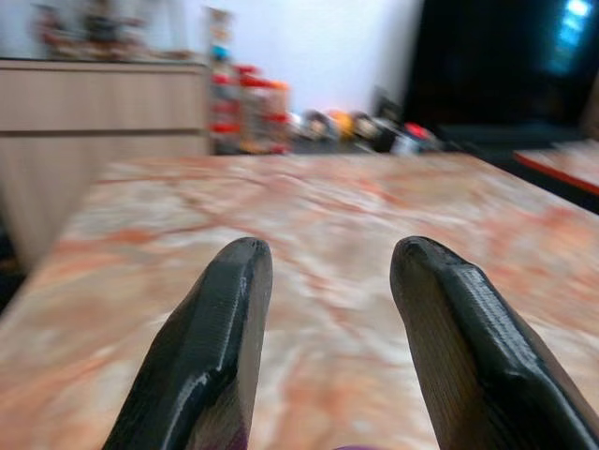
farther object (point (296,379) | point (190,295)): Point (296,379).
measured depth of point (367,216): 0.603 meters.
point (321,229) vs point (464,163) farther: Point (464,163).
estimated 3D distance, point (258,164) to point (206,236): 0.399 meters.
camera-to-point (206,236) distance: 0.516 meters.
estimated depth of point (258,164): 0.883 meters.
